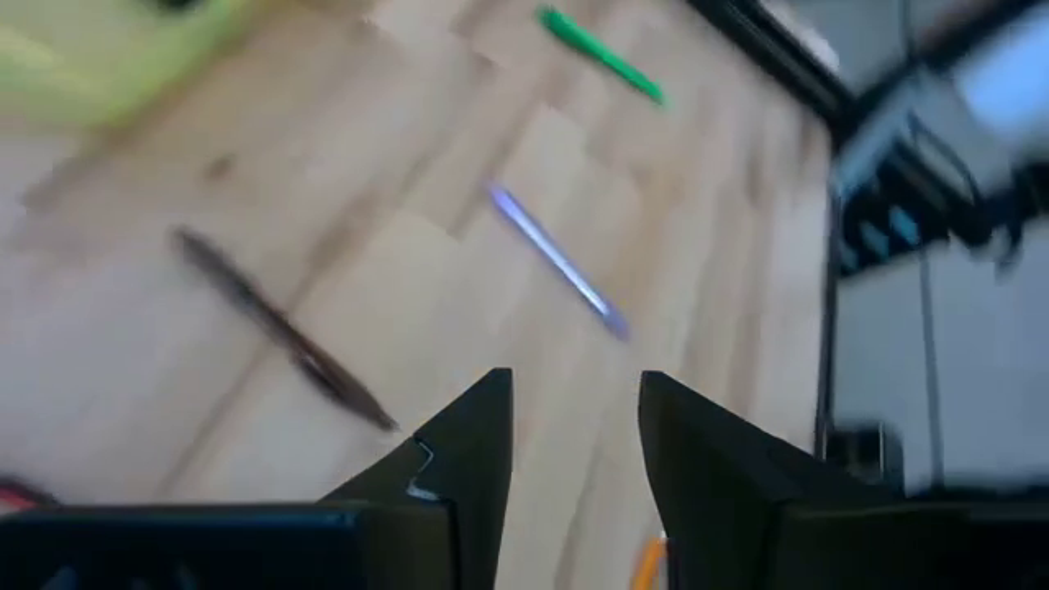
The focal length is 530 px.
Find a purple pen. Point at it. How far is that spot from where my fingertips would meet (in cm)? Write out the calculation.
Where the fingertips would meet: pixel (578, 392), depth ~ 11.0 cm
Purple pen: pixel (504, 199), depth ~ 35.3 cm
Ahead = object depth - fingertip depth = 35.3 - 11.0 = 24.3 cm
Right of the fingertips ~ -2.7 cm
Down from the fingertips ~ -8.6 cm
Total distance = sqrt(ahead**2 + right**2 + down**2) = sqrt(24.3**2 + (-2.7)**2 + (-8.6)**2) = 25.9 cm
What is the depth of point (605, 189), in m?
0.408
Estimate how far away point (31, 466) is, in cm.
20.0
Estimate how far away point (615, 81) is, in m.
0.464
